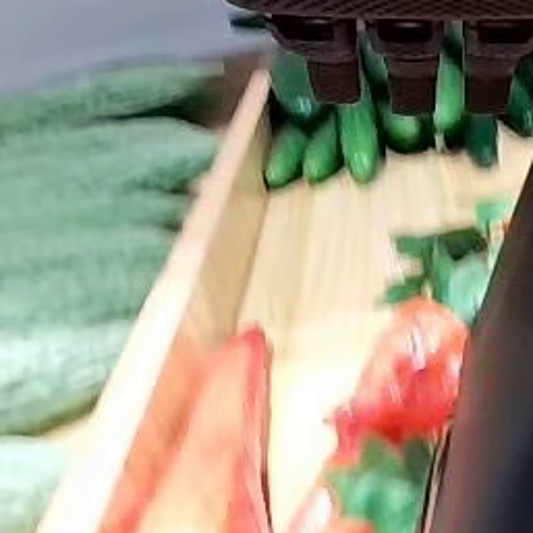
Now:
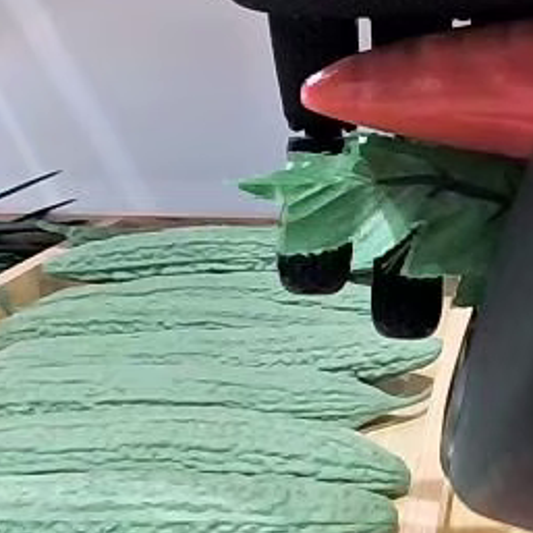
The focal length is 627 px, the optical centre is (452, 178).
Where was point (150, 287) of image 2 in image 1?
out of view
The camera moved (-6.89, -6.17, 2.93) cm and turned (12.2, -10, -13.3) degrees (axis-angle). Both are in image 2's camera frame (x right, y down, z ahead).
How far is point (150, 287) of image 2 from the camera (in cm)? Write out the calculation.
In image 1: out of view, so can't triangulate
Depth by eye ≈ 46.1 cm
